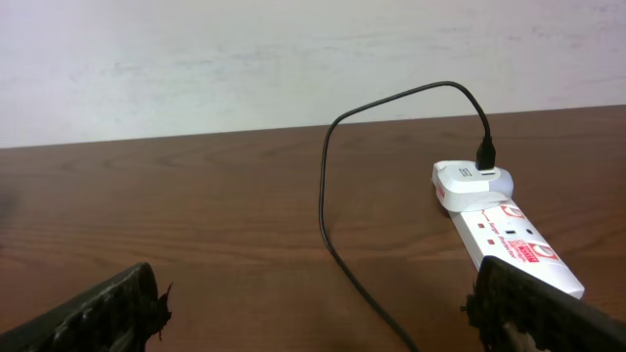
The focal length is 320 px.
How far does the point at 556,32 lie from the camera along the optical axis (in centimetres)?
51.4

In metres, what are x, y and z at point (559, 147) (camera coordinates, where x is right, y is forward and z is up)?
(0.354, 0.445, 0.039)

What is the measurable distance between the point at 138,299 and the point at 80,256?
36.9cm

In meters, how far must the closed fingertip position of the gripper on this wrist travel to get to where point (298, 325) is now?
0.188

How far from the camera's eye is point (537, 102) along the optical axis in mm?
575

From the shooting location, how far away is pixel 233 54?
0.565 meters

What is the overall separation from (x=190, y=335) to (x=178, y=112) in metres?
0.476

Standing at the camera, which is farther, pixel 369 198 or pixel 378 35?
pixel 378 35

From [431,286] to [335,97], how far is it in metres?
0.405

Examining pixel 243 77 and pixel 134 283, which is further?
pixel 243 77

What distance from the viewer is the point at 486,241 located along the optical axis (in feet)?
0.939

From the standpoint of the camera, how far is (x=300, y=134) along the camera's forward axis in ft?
1.907

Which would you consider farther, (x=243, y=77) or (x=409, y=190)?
(x=243, y=77)

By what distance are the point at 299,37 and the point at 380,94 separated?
176 millimetres

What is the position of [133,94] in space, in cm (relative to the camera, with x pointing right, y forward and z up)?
(-34.5, 61.6, 15.7)

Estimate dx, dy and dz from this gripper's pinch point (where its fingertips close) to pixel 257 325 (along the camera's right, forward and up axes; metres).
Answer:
(-0.044, 0.170, -0.092)

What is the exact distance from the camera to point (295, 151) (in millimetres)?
525

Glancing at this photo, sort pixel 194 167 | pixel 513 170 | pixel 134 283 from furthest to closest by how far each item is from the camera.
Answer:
pixel 194 167 → pixel 513 170 → pixel 134 283

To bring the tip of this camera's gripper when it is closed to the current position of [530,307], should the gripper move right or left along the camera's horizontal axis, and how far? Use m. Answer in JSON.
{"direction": "right", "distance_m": 0.052}

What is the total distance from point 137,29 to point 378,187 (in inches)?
19.56

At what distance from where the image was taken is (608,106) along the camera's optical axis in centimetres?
53.8

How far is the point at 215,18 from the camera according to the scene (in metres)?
0.536

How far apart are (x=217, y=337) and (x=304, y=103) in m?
0.443

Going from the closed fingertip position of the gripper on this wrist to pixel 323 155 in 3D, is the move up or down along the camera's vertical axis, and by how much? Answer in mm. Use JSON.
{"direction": "up", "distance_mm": 63}

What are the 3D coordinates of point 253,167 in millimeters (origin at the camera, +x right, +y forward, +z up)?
(-87, 495, 10)

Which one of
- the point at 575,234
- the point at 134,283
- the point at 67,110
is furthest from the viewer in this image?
the point at 67,110

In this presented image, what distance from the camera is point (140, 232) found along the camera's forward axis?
39.3cm
